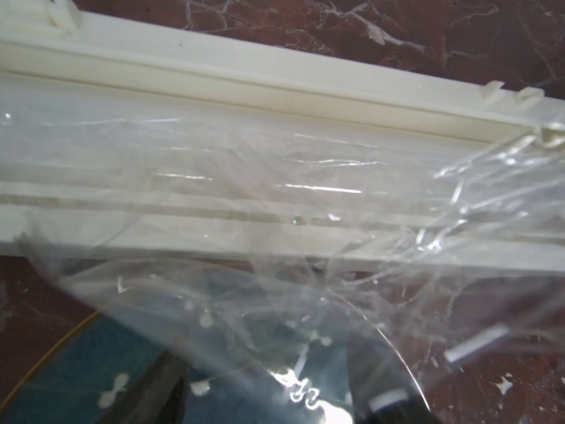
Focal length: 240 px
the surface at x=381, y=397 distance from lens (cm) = 7.0
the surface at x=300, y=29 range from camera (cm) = 22.4
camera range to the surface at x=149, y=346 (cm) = 11.4
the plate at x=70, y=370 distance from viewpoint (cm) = 10.0
